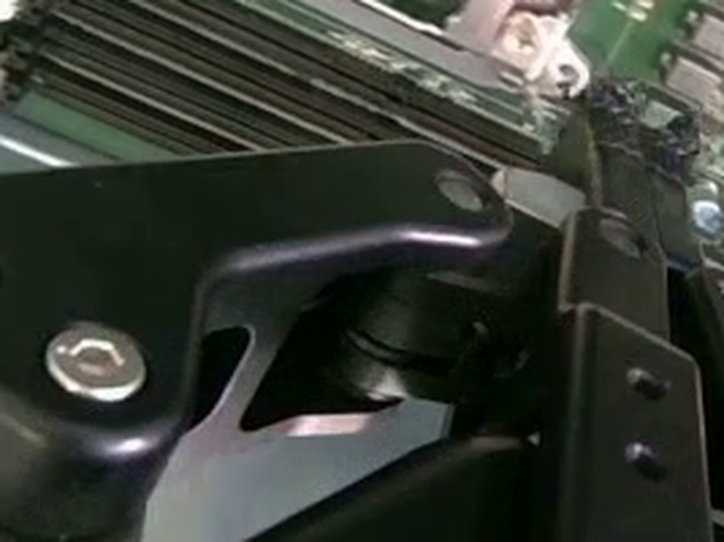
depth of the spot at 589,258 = 10.9 centimetres
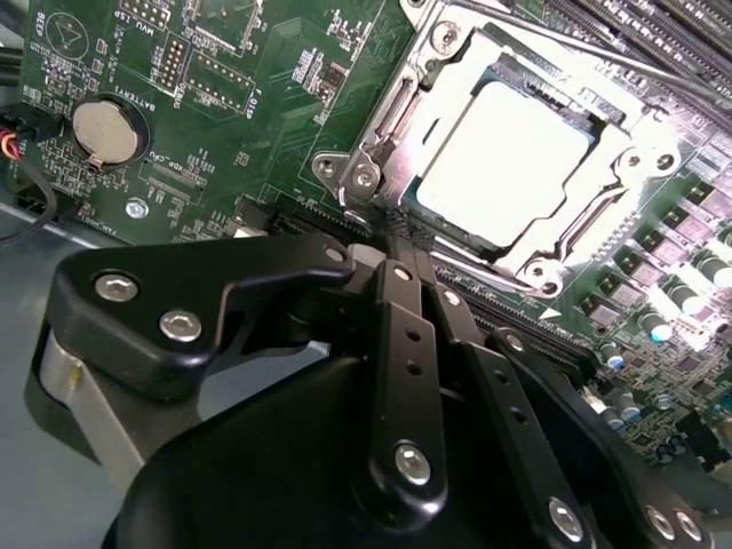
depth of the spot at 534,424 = 8.2 centimetres
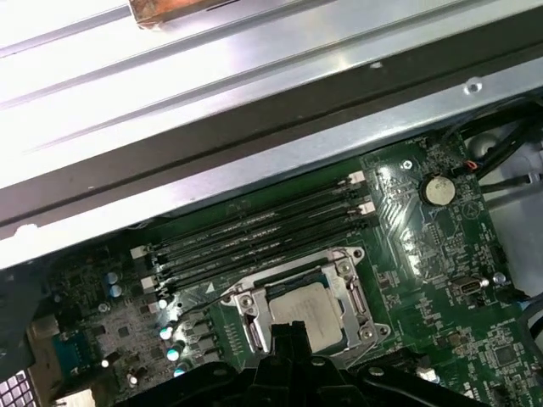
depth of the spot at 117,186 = 8.1 centimetres
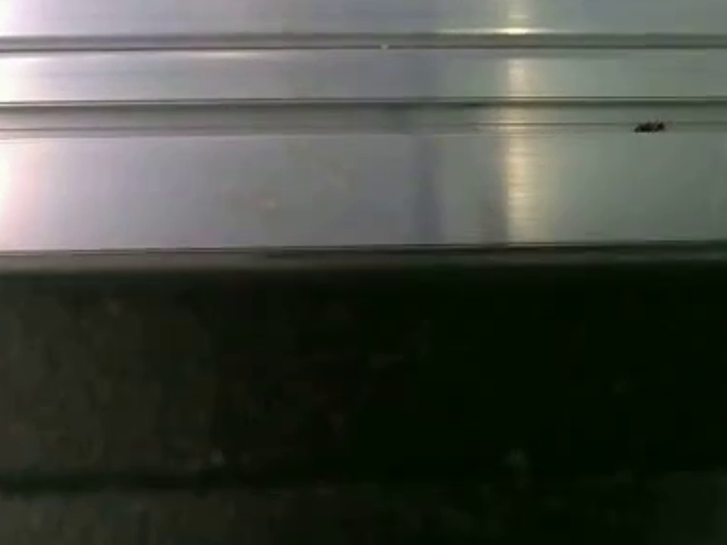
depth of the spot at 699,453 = 18.5 centimetres
